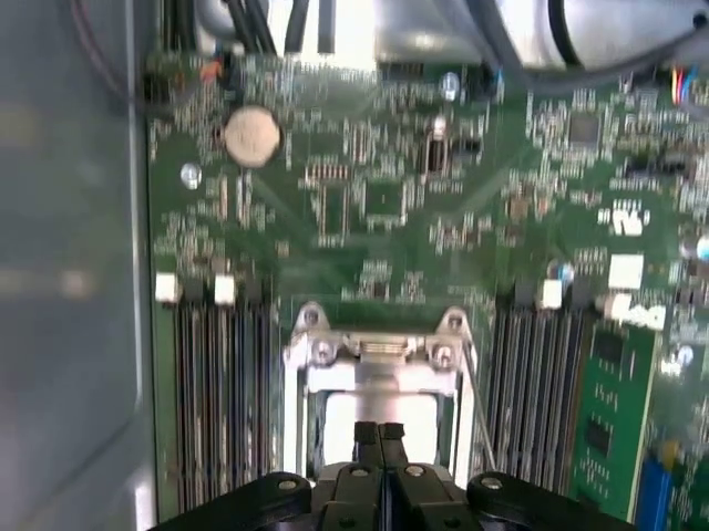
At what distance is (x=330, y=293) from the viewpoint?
170 mm

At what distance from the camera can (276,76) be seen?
0.159 m

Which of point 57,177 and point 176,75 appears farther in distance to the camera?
point 176,75

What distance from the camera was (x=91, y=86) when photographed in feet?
0.429

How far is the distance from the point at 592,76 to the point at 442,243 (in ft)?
0.256

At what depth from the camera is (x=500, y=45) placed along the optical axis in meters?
0.124

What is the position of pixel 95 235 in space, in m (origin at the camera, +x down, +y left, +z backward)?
(-0.011, 0.080, -0.136)

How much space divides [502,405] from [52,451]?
153 millimetres

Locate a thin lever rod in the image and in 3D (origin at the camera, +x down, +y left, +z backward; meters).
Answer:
(479, 410), at (0.056, -0.051, -0.175)

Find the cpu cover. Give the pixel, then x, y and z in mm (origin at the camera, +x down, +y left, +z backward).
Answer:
(382, 377), at (41, -12, -168)

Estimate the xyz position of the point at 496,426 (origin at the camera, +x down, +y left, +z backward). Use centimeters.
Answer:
(6.3, -5.8, -17.7)

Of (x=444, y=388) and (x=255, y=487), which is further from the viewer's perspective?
(x=444, y=388)

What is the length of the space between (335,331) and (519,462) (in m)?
0.093

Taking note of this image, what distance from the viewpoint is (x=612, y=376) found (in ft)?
0.507

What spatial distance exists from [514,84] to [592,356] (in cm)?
10.5

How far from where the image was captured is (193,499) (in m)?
0.180

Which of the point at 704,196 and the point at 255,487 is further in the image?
the point at 704,196

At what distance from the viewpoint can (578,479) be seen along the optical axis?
0.169m

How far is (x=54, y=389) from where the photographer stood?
119 millimetres
